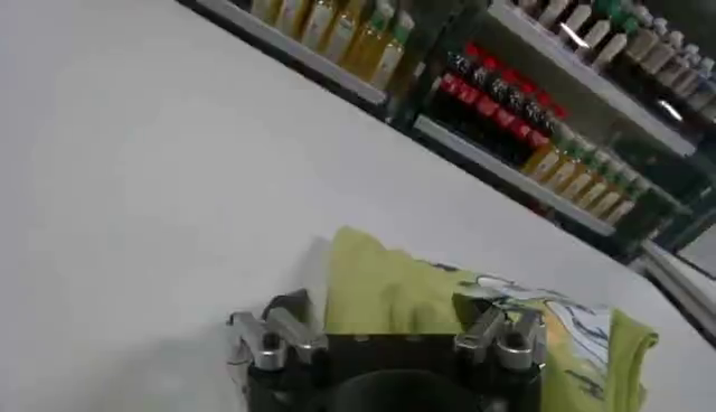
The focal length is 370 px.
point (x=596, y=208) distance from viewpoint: 1312 mm.
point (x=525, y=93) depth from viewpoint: 1112 mm.
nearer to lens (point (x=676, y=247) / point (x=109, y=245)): Point (x=109, y=245).
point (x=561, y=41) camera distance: 1050 mm.
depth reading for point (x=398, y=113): 1002 mm.
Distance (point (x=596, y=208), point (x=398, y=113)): 845 mm.
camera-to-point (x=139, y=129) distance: 267 mm.
